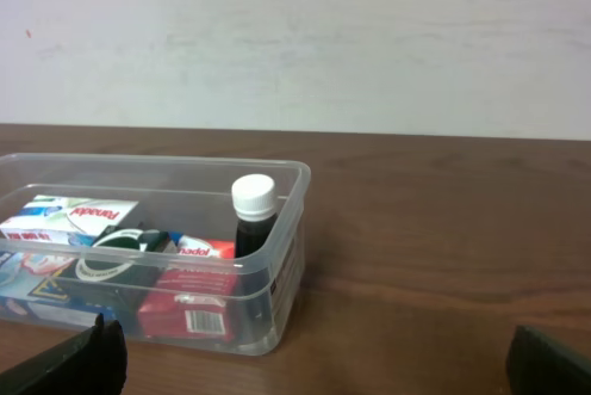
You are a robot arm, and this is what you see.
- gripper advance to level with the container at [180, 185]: 25.8 cm
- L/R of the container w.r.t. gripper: left
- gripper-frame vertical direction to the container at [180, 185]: down
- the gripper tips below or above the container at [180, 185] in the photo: below
